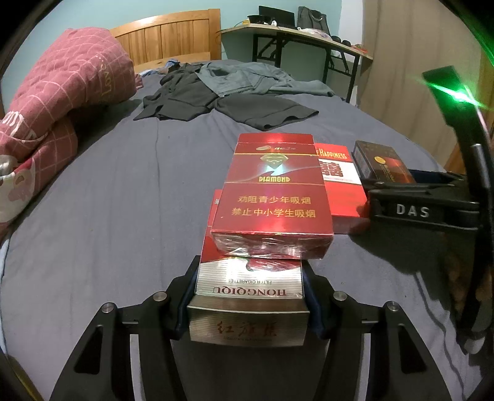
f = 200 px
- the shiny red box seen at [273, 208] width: 5.6 cm
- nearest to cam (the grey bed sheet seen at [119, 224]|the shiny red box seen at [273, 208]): The shiny red box
